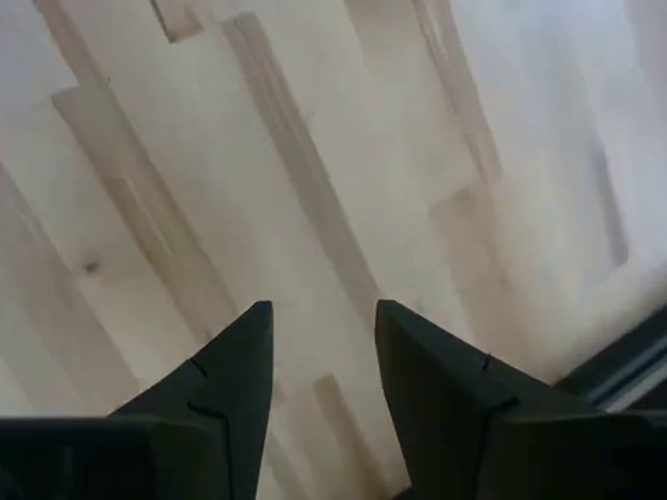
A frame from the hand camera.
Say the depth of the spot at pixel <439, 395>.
7.7 cm or so.
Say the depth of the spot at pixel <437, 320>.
28.2 cm or so.
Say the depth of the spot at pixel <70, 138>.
19.4 cm or so.
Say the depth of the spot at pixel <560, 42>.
27.9 cm or so.
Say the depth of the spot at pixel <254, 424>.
7.5 cm or so.
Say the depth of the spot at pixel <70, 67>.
19.0 cm or so.
